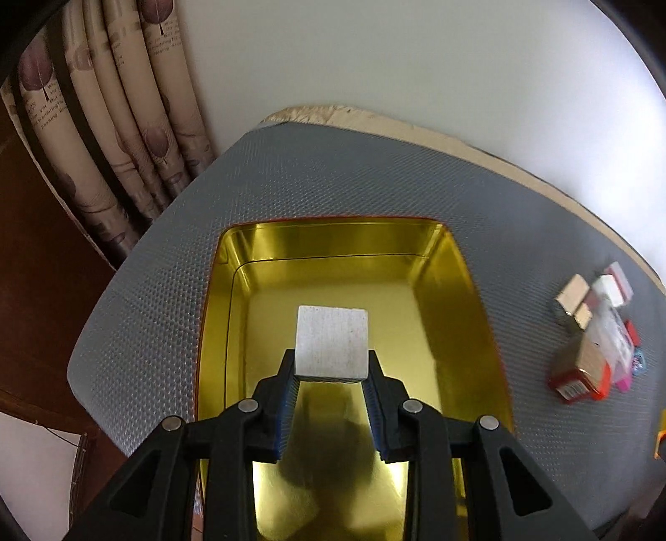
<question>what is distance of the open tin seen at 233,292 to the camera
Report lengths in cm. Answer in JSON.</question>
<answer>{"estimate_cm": 18.4}</answer>
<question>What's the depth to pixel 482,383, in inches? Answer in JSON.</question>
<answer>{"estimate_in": 5.3}</answer>
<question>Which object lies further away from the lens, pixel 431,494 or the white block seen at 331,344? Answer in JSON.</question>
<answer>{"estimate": "white block seen at 331,344"}</answer>
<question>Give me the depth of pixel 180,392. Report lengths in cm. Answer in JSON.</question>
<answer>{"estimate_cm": 15.6}</answer>
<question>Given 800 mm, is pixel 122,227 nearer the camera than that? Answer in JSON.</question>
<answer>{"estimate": true}</answer>
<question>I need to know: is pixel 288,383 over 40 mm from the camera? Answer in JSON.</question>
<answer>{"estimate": true}</answer>
